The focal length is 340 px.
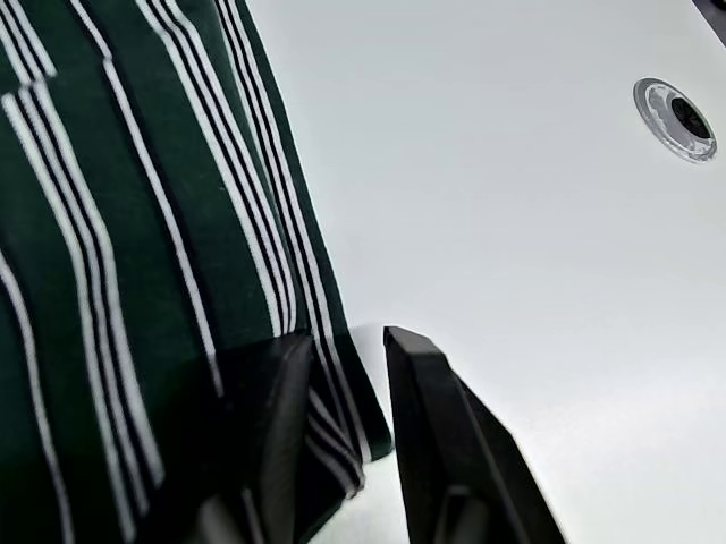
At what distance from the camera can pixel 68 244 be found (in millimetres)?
91

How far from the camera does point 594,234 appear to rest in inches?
6.11

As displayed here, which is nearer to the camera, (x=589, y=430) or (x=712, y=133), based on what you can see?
(x=589, y=430)

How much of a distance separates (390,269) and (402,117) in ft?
0.227

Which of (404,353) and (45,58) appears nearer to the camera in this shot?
(404,353)

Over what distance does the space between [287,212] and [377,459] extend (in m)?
0.081

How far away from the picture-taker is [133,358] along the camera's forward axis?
89mm

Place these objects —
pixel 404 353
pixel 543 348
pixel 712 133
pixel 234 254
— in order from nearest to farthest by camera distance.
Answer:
pixel 404 353 < pixel 234 254 < pixel 543 348 < pixel 712 133

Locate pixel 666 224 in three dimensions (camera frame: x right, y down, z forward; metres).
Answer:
(0.153, -0.036, 0.171)

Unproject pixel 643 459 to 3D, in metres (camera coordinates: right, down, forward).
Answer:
(0.107, 0.062, 0.129)

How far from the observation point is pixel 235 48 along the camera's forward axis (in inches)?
4.84

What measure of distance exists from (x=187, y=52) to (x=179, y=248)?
6.9cm

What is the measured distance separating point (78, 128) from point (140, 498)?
103 mm

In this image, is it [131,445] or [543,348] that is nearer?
[131,445]

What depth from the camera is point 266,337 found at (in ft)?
0.324

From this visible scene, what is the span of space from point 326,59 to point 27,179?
0.367 feet

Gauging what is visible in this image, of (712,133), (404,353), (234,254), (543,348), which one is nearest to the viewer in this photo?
(404,353)

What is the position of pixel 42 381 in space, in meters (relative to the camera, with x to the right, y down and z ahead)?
(-0.080, 0.021, 0.086)

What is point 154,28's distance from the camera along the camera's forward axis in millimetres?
111

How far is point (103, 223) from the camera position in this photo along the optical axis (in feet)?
0.310

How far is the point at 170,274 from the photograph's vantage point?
0.095 m

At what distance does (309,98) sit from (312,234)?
58 mm

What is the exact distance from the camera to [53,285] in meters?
0.088
